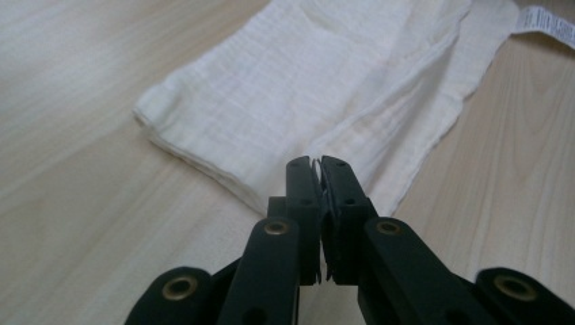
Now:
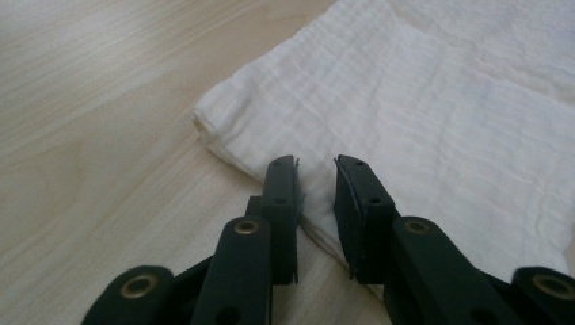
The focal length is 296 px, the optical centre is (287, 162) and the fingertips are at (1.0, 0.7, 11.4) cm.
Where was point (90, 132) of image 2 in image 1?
[52, 186]
